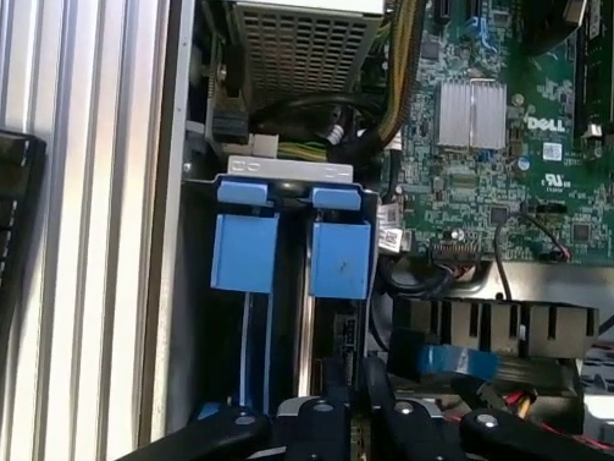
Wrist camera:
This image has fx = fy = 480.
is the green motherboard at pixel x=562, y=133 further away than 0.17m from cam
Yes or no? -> yes
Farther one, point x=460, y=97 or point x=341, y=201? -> point x=460, y=97
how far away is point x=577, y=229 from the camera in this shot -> 0.318m
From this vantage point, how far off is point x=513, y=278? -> 0.325m
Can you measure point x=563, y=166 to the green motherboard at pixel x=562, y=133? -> 0.022m
